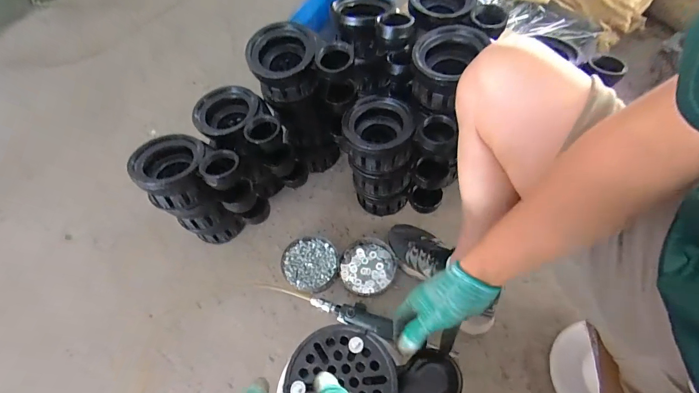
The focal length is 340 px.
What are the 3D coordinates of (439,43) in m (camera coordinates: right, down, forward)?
(0.177, -0.300, 0.680)

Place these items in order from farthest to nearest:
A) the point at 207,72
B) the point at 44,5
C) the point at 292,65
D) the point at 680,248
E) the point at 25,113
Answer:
the point at 44,5
the point at 207,72
the point at 25,113
the point at 292,65
the point at 680,248

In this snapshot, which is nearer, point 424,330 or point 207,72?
point 424,330

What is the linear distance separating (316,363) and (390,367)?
0.09 meters

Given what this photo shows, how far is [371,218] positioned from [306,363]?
1.584 ft

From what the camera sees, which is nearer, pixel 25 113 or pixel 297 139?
pixel 297 139

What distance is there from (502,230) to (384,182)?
1.241 ft

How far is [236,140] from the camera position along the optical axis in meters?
0.74

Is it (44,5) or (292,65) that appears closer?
(292,65)

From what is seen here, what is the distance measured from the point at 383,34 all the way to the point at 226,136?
0.38 metres

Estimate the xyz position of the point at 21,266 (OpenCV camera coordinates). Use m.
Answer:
(-0.894, 0.190, 0.934)

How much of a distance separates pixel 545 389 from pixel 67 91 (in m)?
1.46

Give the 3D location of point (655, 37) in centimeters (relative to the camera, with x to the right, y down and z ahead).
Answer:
(95.0, -49.3, 107.6)

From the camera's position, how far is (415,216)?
0.86 meters

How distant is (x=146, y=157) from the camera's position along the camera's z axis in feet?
2.21

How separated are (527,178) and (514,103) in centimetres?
11.4

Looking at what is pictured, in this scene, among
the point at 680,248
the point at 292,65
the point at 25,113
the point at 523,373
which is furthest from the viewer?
the point at 25,113

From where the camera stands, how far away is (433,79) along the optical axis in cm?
62.2

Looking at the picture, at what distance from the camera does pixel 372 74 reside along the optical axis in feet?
2.70

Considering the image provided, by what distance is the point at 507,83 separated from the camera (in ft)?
1.45

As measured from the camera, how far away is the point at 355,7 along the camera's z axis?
0.79 metres

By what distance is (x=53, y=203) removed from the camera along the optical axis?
1013mm

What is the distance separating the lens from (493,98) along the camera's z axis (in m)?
0.46
